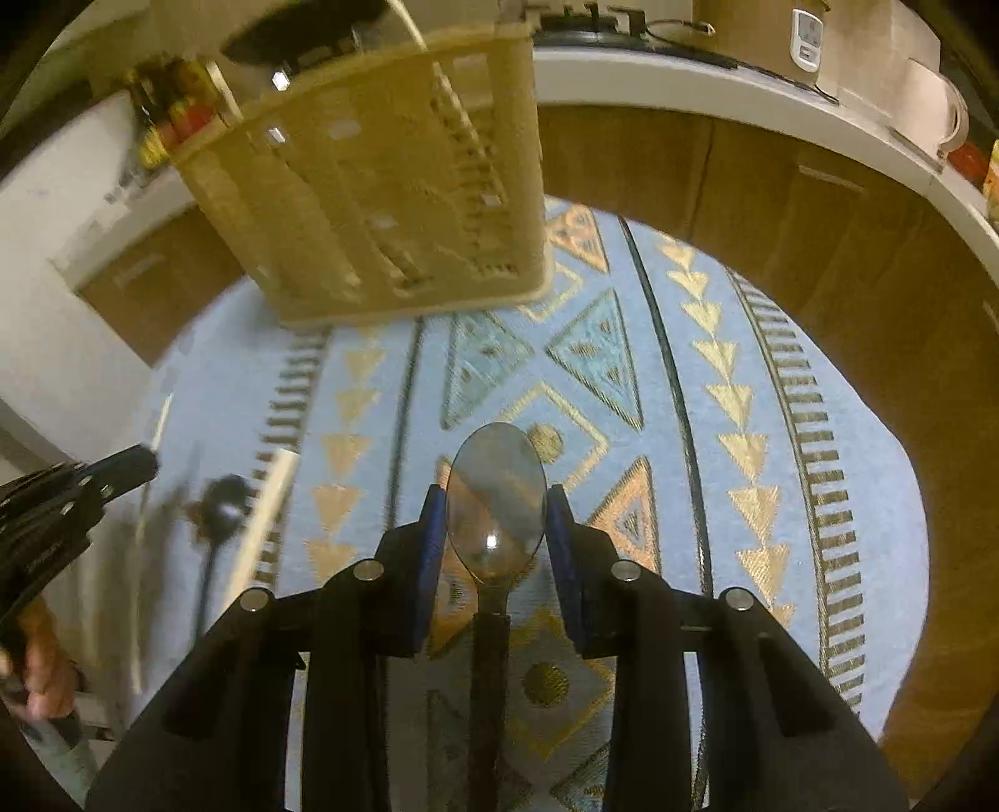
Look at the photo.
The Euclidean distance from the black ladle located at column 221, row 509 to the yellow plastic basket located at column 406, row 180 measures 8 inches.
